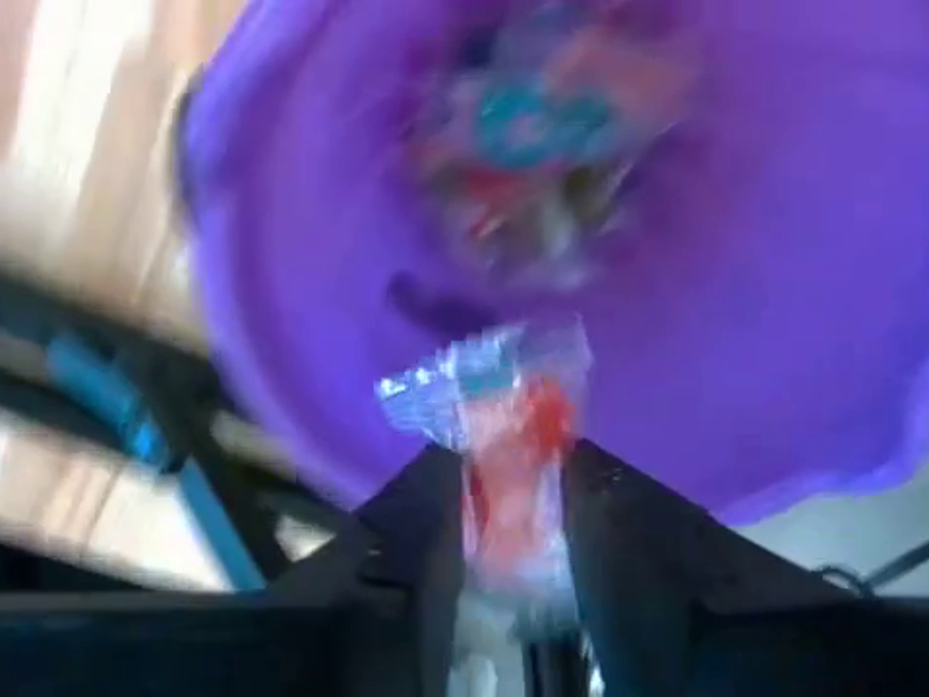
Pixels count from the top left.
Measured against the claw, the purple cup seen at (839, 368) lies right.
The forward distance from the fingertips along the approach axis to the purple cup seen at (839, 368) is 52 mm.
